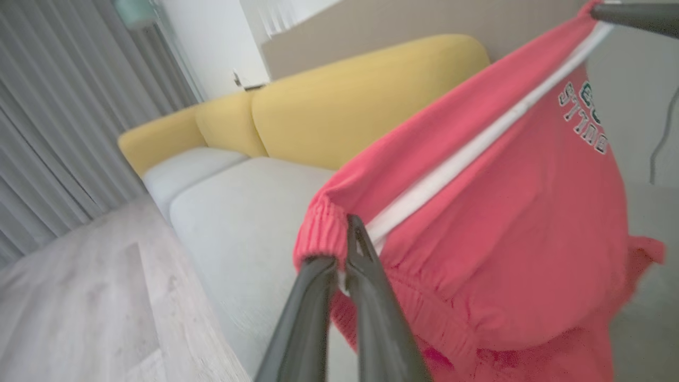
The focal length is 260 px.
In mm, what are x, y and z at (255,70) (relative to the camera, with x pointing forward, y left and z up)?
(1712, 558, 883)

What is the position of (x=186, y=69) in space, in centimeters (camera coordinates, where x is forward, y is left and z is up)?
(267.2, 161.0, 141.1)

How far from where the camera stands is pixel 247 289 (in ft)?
1.807

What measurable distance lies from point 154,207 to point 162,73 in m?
1.545

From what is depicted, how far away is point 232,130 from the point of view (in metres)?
1.683

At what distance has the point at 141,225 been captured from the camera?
2010 mm

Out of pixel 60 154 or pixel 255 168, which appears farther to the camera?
pixel 60 154

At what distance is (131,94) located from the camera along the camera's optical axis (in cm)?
260.5

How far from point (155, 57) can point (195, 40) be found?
0.929 metres

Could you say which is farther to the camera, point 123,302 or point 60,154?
point 60,154

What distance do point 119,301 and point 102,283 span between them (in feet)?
1.120

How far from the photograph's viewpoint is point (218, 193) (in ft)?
3.501

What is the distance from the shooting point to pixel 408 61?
25.97 inches

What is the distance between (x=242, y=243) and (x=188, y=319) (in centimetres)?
58.6

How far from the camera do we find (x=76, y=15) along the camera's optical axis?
86.78 inches

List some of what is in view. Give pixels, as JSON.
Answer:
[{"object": "ribbed waistband", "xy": [318, 233]}]

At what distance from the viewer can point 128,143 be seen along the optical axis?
2.097 m

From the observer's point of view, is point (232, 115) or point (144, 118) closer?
point (232, 115)
